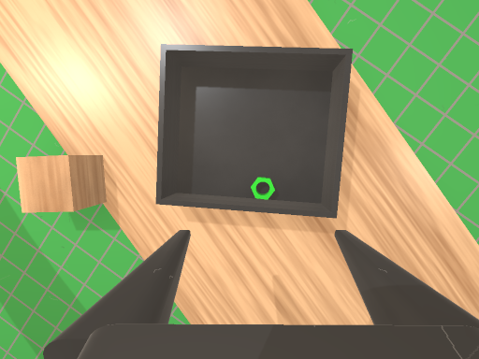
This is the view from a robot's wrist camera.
The left-right offset of the block located at (61, 182) with respect to the end effector is 16.2 cm to the left.
Aligning the fingers with the tray located at (252, 127), as seen in the wrist camera, takes a vertical move of 2.3 cm up.
In this image, the surface at (431, 195) sits on the gripper's right.
